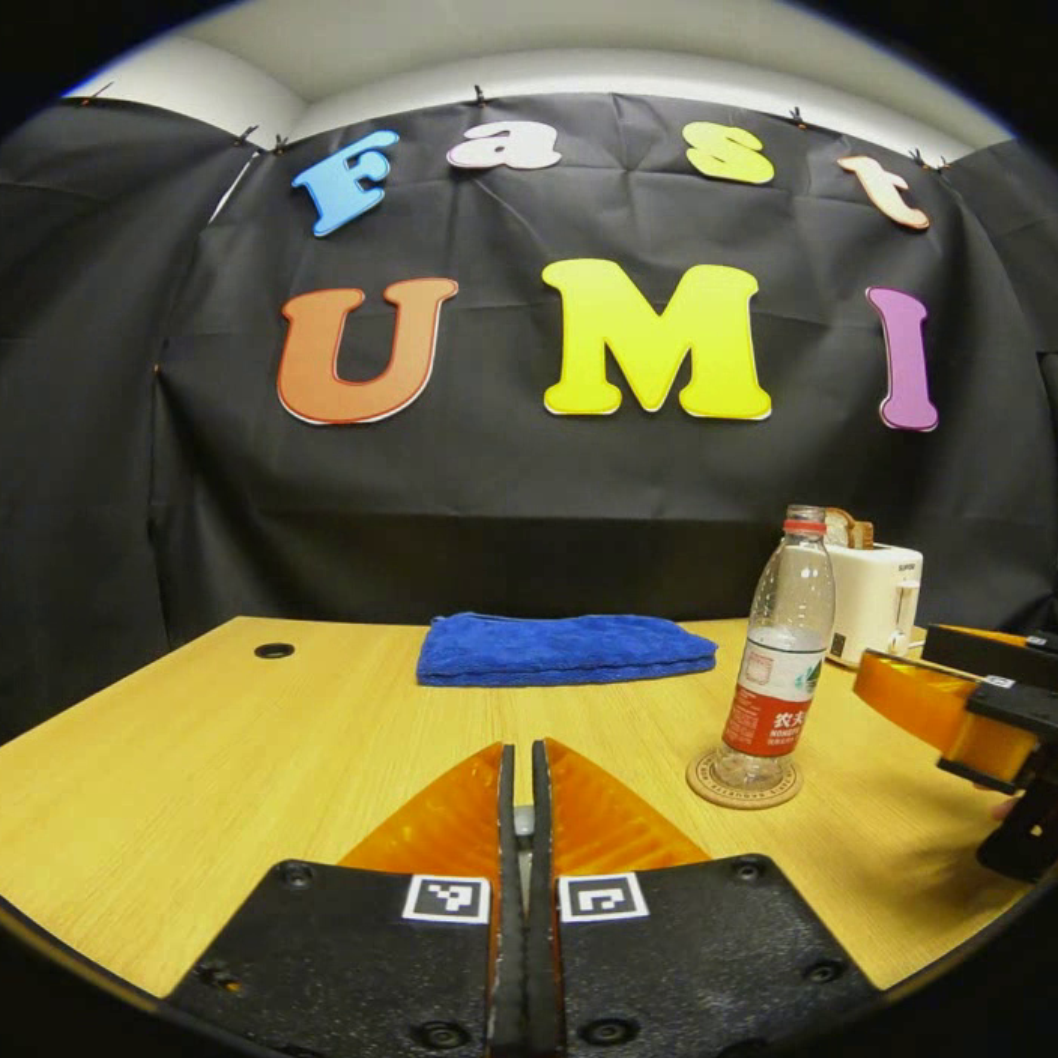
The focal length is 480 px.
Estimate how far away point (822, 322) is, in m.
0.574
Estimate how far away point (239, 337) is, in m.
0.635
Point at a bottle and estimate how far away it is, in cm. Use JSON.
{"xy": [794, 606], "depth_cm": 25.0}
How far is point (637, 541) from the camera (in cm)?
64.1
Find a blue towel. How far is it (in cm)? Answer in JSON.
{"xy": [487, 651], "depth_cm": 49.5}
